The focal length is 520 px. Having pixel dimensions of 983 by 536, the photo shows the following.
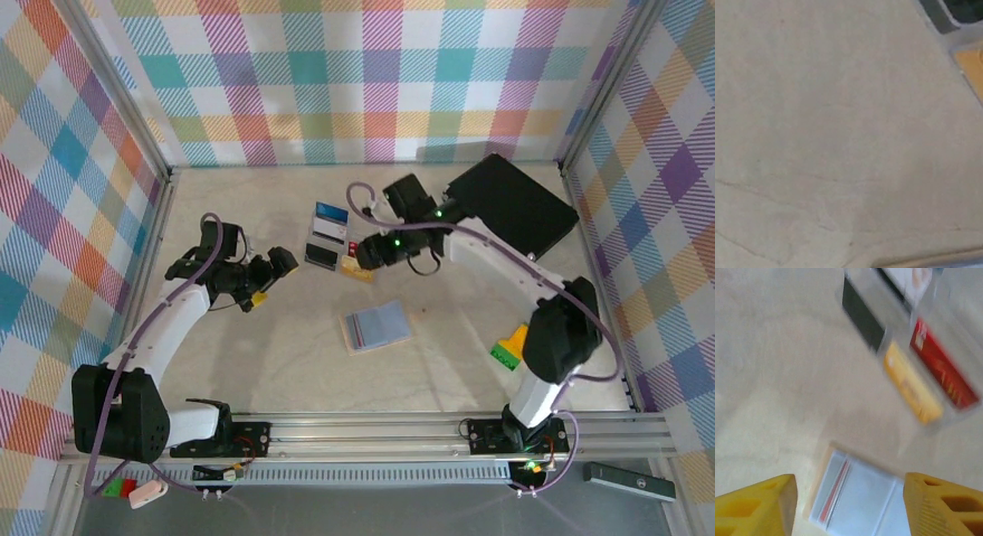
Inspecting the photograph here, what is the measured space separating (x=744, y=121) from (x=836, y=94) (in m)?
0.044

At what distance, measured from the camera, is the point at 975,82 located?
27.5 centimetres

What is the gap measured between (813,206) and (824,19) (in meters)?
0.082

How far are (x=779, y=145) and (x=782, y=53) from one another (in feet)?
0.124

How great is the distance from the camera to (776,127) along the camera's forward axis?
8.57 inches

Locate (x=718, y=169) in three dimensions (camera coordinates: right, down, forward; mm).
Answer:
(-51, 14, 207)

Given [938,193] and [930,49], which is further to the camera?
[938,193]

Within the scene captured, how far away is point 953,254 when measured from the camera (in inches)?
11.75

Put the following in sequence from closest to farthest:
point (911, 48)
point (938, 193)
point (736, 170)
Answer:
point (736, 170)
point (911, 48)
point (938, 193)

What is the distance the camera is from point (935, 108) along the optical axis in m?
0.268

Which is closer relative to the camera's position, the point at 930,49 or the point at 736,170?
the point at 736,170

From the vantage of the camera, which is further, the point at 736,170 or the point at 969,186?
the point at 969,186

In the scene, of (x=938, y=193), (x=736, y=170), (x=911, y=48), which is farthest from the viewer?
(x=938, y=193)

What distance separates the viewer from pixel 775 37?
0.689ft

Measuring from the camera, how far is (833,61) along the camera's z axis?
0.228m

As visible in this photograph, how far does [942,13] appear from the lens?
24.6 cm

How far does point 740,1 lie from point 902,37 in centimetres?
8.1

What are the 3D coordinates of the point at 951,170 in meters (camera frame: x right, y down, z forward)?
(0.057, 0.020, 0.285)

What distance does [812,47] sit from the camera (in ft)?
0.723

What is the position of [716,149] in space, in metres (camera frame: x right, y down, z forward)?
(-0.051, 0.006, 0.205)

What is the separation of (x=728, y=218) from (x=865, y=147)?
71 mm

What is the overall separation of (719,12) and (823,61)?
49 mm

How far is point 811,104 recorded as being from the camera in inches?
8.88
